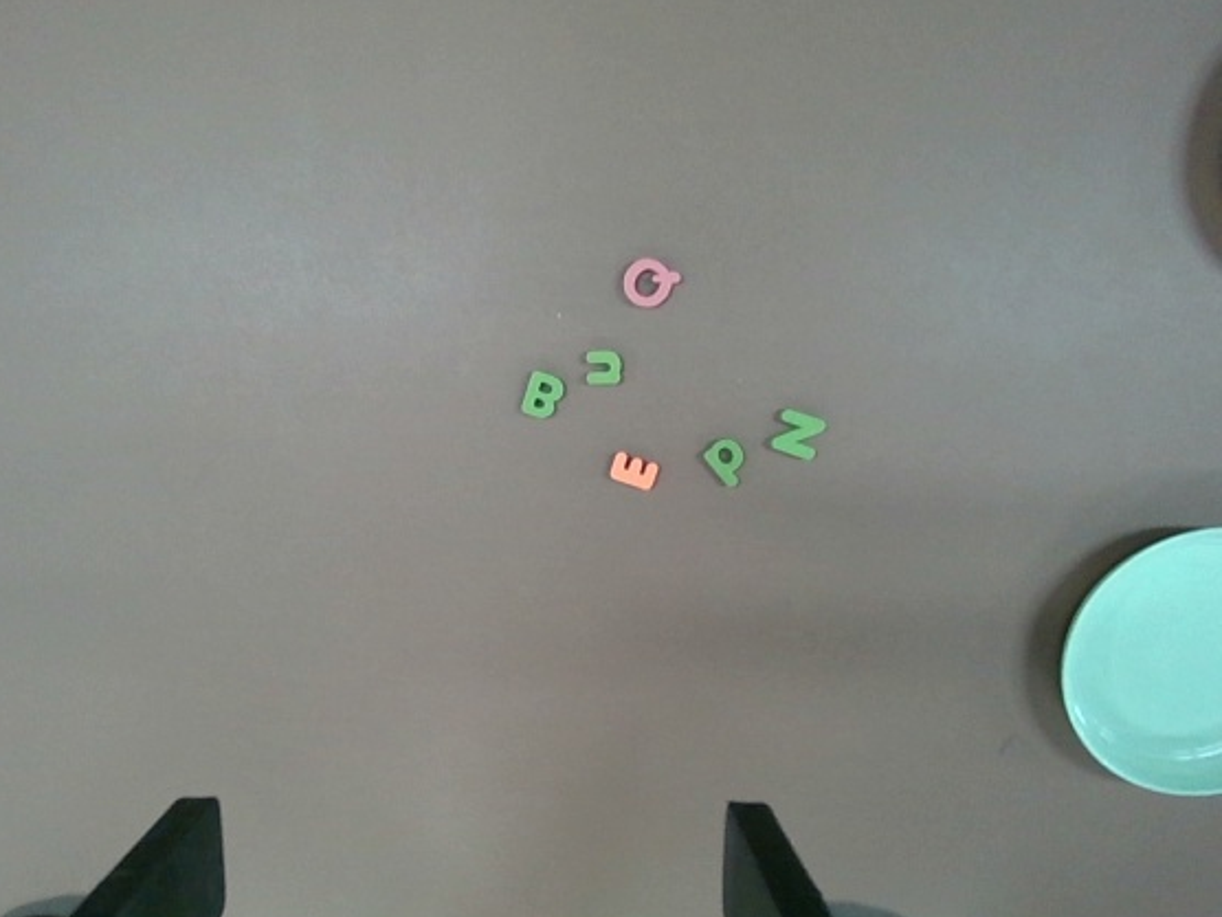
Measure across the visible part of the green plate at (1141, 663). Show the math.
Actual span ≈ 17.2 cm
Endpoints: (1141, 553), (1141, 786)
Apparent span = 786 − 553 = 233 px
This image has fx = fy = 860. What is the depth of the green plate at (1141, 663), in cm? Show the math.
Depth = focal length × actual span ÷ apparent span = 860 × 17.2 ÷ 233 = 63.5 cm
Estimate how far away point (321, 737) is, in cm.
68.1
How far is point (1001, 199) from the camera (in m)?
0.574
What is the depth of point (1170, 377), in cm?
58.8
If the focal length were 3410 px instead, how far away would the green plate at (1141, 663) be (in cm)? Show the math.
Depth = focal length × actual span ÷ apparent span = 3410 × 17.2 ÷ 233 = 251.7 cm
